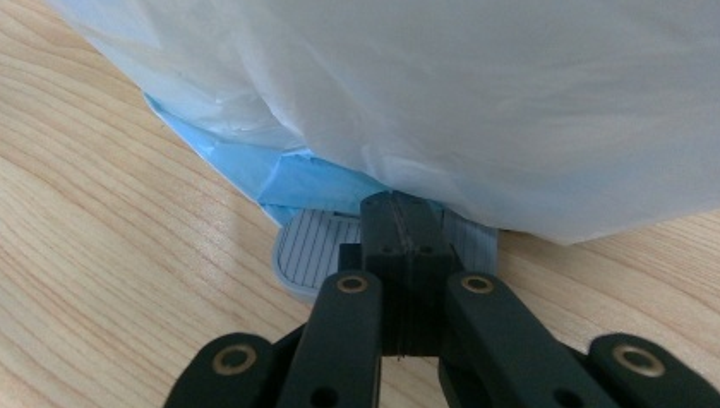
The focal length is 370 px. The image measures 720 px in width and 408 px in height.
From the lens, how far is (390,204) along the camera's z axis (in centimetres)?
9.6

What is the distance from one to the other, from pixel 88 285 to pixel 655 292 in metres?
0.18

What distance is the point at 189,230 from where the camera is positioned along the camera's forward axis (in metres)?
0.14

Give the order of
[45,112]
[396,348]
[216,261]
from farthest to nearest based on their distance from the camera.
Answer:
[45,112]
[216,261]
[396,348]

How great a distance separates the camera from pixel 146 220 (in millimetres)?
141

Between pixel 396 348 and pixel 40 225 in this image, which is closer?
pixel 396 348

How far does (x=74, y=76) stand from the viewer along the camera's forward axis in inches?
7.99

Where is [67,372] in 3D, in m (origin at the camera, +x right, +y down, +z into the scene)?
(-0.087, 0.050, 0.109)

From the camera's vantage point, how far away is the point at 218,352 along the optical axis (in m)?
0.06

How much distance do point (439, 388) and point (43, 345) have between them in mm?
121

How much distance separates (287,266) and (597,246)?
102 millimetres

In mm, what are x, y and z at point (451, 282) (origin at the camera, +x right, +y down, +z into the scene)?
(18, 15, 72)

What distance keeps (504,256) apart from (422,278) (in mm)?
59

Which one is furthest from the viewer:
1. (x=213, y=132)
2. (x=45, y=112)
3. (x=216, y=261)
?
(x=45, y=112)

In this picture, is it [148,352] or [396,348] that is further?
[148,352]

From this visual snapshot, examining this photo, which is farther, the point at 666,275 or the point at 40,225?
the point at 40,225

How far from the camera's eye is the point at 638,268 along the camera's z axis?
0.387 feet

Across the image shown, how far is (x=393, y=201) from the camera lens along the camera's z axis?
97 millimetres

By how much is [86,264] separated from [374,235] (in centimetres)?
11.2

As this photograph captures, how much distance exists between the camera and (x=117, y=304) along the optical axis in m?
0.12

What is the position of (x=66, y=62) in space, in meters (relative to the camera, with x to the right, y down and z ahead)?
(-0.169, -0.081, 0.212)

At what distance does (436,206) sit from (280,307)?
59 mm

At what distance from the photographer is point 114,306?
0.12 meters
